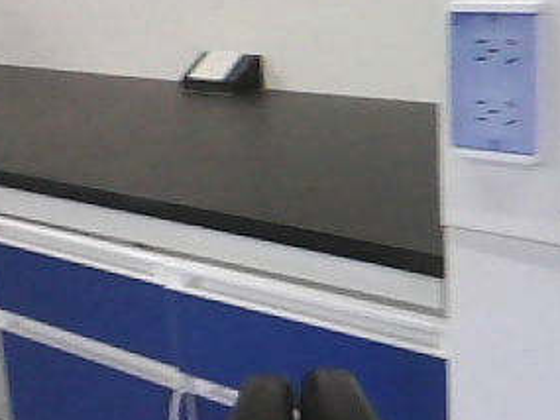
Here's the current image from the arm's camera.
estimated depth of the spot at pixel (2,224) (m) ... 1.34
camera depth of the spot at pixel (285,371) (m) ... 1.07
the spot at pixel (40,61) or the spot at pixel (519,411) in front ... spot at pixel (519,411)
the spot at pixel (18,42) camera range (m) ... 2.25
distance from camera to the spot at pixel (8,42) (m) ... 2.27
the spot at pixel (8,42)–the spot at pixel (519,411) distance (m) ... 1.83
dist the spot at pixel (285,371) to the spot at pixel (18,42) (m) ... 1.45
